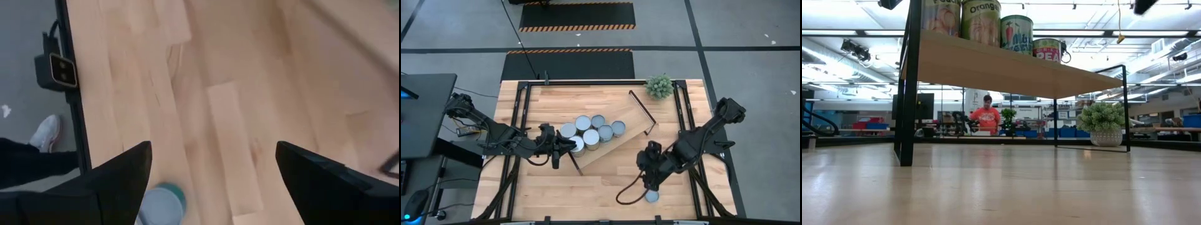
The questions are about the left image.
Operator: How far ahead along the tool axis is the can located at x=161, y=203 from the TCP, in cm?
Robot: Approx. 10.5 centimeters.
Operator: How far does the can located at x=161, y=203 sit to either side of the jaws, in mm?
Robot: Around 58 millimeters to the left.
